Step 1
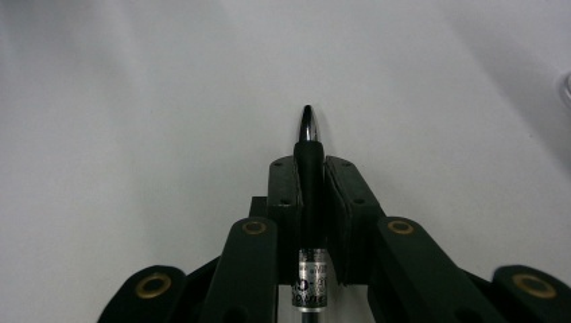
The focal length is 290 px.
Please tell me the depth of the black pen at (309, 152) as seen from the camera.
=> 0.091m
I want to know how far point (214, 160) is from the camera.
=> 0.120m
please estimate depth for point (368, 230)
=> 0.069m
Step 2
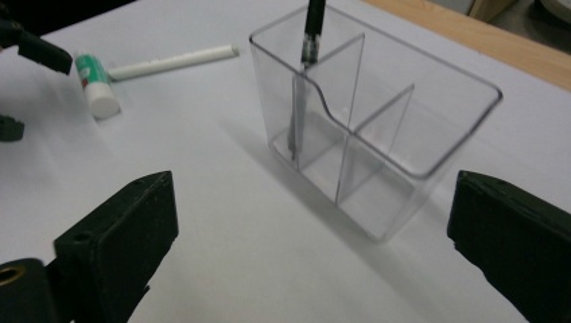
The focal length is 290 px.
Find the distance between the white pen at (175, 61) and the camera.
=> 0.321m
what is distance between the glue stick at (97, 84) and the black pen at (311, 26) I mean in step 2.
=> 0.220m
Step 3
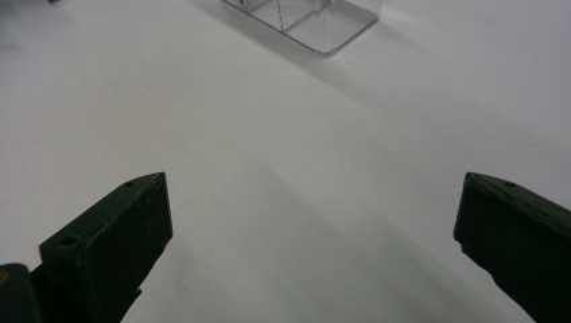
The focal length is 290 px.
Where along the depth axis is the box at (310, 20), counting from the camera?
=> 0.217m
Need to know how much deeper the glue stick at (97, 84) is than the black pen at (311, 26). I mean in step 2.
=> 0.091m
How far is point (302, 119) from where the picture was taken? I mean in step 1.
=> 0.120m
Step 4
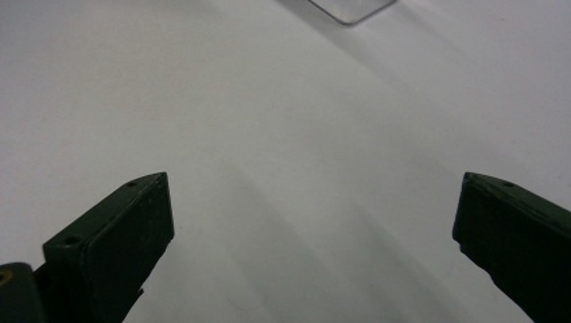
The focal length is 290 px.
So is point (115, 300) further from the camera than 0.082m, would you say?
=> no
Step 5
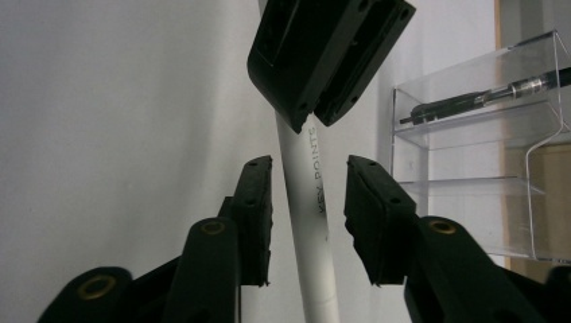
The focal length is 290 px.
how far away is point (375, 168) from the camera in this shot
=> 0.088m
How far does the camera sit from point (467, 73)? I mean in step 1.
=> 0.121m
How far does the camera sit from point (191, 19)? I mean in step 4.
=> 0.194m
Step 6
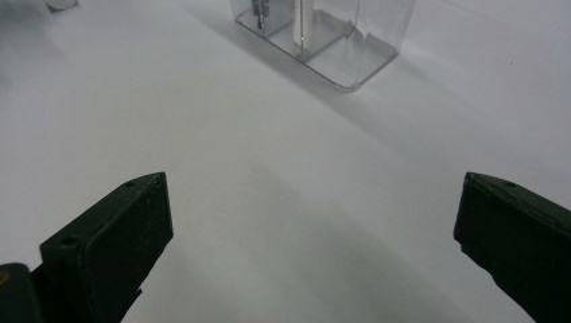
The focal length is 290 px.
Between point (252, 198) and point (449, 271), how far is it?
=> 0.100m
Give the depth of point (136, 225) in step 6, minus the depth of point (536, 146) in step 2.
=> -0.169m
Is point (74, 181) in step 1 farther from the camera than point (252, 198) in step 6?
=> no
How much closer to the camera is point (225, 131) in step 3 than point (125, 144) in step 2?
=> 0.096m
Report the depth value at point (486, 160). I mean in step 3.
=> 0.144m
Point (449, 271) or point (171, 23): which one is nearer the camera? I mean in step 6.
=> point (449, 271)
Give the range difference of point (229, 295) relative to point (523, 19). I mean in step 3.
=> -0.069m
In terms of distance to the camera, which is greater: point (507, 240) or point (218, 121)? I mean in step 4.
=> point (218, 121)
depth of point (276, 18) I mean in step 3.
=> 0.224m
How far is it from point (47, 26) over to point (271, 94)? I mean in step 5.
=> 0.091m
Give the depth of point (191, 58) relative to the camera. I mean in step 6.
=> 0.222m
